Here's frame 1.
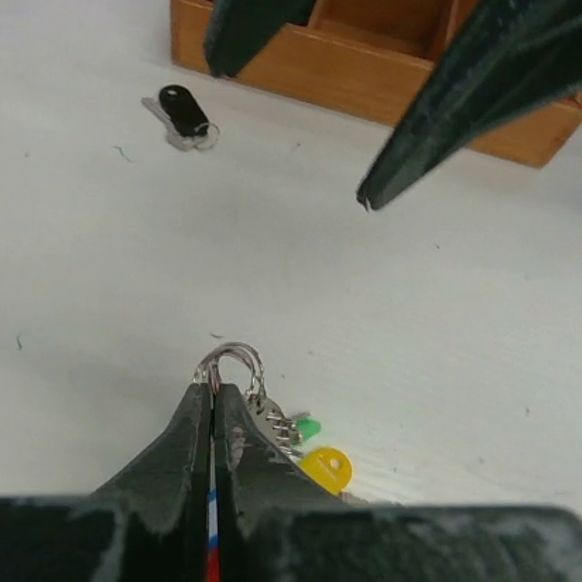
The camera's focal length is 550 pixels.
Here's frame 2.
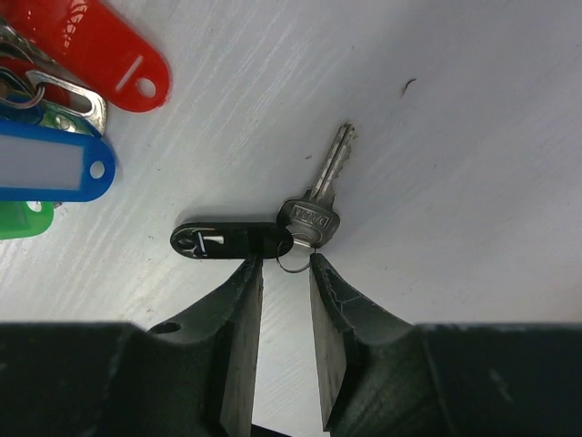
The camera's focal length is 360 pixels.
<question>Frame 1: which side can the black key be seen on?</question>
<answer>left</answer>
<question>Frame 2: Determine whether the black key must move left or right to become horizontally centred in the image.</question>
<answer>right</answer>
